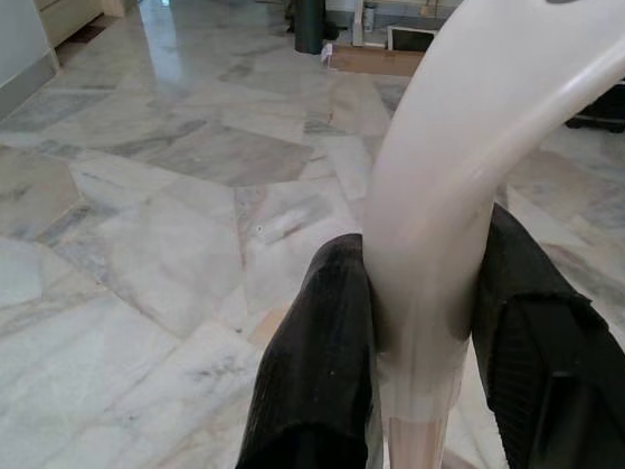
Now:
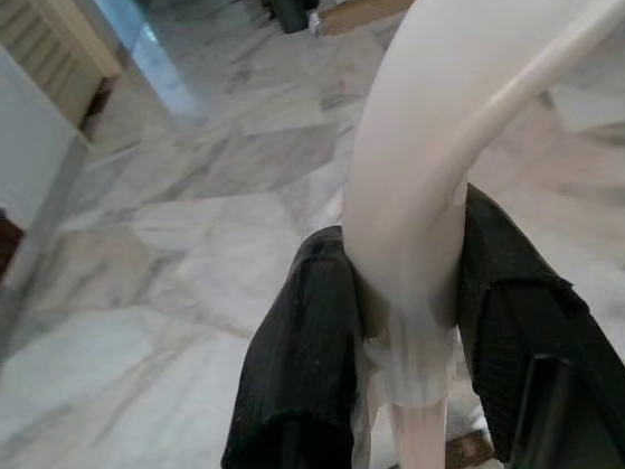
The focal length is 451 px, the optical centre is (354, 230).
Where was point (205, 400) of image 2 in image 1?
[75, 365]
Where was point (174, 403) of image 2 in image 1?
[40, 358]
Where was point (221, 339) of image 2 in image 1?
[118, 308]
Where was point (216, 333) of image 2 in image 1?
[116, 301]
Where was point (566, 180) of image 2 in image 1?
hidden
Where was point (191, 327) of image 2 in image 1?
[92, 286]
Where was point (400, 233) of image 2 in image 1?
moved
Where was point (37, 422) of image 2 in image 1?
out of view
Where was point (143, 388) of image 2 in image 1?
[11, 331]
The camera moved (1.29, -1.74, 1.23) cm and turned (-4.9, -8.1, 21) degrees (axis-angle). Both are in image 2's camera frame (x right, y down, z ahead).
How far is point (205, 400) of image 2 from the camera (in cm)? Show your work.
Match in image 1: (75, 365)
Lens distortion: small
Corrected for the turn = (75, 365) rotated by (4.9, 8.1, -21) degrees = (214, 389)
Disparity in y = 389 - 400 = -11 px
Pixels from centre = 389 - 230 = 159 px
Depth = (focal length * move down - pixels from centre * move ahead) / disparity = (451 * (-1.74) - 159 * 1.23) / (-11) = (-784.74 - 195.57) / (-11) = -980.31 / (-11) = 89.1 cm
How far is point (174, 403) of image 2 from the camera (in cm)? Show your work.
Match in image 1: (40, 358)
Lens distortion: small
Corrected for the turn = (40, 358) rotated by (4.9, 8.1, -21) degrees = (184, 392)
Disparity in y = 392 - 403 = -11 px
Pixels from centre = 392 - 230 = 162 px
Depth = (focal length * move down - pixels from centre * move ahead) / disparity = (451 * (-1.74) - 162 * 1.23) / (-11) = (-784.74 - 199.26) / (-11) = -984 / (-11) = 89.5 cm
